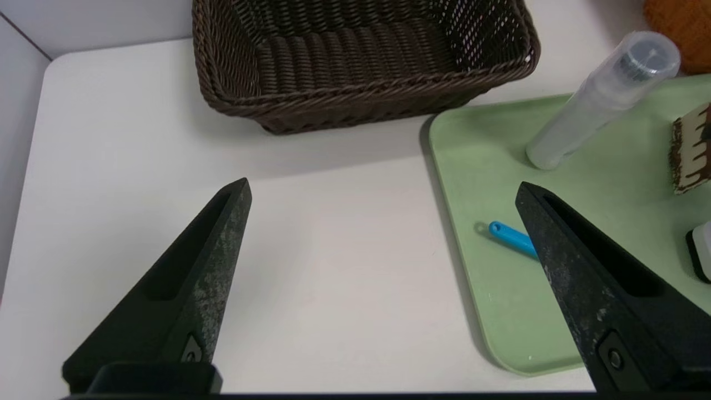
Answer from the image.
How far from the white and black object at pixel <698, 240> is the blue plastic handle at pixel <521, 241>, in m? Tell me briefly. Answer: Approximately 0.168 m.
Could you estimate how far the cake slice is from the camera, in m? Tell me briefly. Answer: 0.355 m.
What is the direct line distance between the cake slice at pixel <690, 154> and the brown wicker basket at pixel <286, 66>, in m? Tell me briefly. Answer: It's about 0.433 m.
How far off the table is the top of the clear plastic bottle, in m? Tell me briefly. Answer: Its top is 0.155 m up.
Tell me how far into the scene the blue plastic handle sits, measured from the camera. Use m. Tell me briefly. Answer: The blue plastic handle sits about 0.330 m away.
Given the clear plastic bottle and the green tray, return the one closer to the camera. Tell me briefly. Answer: Pretty sure it's the clear plastic bottle.
